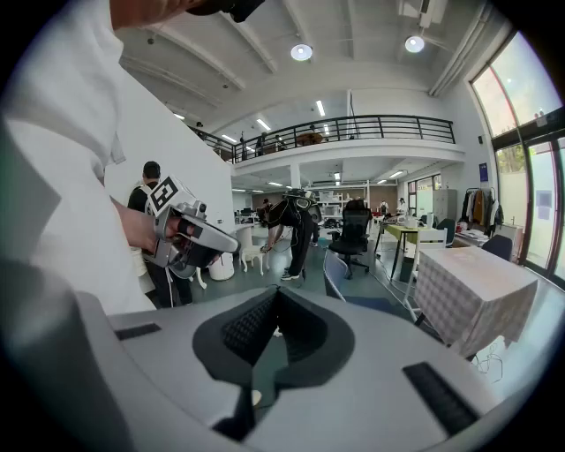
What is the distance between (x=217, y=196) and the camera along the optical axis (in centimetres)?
243.8

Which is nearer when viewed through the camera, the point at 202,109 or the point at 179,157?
the point at 179,157

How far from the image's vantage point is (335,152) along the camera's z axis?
331.4 cm

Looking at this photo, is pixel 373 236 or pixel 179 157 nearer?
pixel 179 157

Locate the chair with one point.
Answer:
(340, 277)

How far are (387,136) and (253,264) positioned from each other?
4942mm

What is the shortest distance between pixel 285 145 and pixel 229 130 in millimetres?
3914

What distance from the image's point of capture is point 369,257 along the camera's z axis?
2421mm

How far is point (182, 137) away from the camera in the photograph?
62.04 inches

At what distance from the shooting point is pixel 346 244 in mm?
2032

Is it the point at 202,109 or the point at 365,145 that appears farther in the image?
the point at 202,109

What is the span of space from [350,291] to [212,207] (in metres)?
2.55

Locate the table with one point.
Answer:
(473,297)

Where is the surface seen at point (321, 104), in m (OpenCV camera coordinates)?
(1.783, -5.152, 4.522)

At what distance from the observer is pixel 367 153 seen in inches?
118.21

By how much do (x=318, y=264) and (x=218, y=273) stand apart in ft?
5.77

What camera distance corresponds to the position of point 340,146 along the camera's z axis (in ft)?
10.26

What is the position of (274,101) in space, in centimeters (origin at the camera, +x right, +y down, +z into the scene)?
(-22.3, -483.7, 423.2)

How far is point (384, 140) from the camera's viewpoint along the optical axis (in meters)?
2.68
